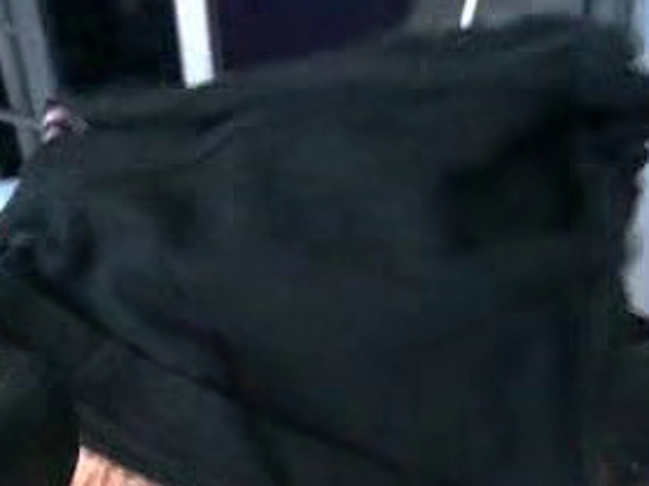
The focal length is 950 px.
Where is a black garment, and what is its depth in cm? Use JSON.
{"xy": [320, 290], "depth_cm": 21.1}
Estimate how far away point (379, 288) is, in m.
0.208
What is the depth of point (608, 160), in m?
0.228
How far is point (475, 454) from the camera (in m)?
0.209
